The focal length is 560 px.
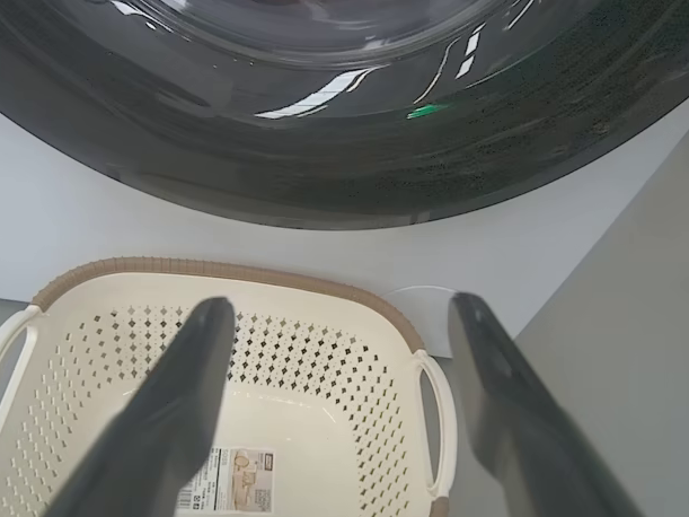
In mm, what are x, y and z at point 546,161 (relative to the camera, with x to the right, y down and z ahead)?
(120, -57, 326)

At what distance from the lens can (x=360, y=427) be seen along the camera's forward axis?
501 millimetres

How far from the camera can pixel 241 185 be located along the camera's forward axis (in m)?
0.348

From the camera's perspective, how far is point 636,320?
0.733 metres

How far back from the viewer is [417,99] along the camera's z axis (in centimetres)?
31.5

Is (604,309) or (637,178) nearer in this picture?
(637,178)

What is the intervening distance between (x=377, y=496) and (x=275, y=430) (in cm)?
11.0

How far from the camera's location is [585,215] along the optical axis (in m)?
0.430

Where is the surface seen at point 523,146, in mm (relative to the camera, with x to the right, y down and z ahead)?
(104, -65, 319)

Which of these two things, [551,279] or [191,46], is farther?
[551,279]

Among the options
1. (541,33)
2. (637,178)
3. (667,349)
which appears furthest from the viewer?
(667,349)

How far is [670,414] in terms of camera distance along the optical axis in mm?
643

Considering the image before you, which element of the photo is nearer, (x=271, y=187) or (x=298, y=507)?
(x=271, y=187)

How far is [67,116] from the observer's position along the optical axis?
1.014 feet

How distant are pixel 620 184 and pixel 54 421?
0.465 meters

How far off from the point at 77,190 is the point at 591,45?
35.5cm

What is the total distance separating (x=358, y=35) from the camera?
13.26 inches

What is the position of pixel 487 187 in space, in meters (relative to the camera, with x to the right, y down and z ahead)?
(0.089, -0.043, 0.344)

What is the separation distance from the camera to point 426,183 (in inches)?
13.41

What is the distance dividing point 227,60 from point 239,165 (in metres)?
0.063

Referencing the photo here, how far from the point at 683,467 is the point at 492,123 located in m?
0.501

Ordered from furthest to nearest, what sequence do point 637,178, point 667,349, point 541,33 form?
point 667,349 → point 637,178 → point 541,33

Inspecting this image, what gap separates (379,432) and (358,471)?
0.049 metres
